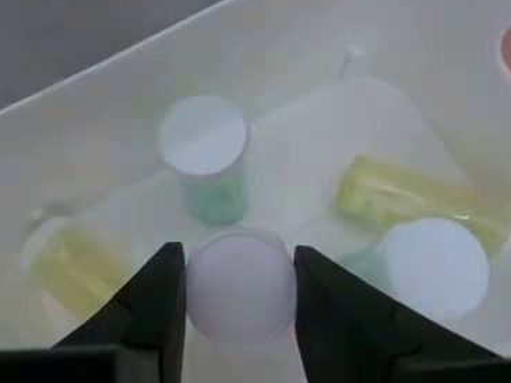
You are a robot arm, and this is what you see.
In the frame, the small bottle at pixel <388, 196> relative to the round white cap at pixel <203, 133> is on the right.
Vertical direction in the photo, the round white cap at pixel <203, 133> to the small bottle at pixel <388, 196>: down.
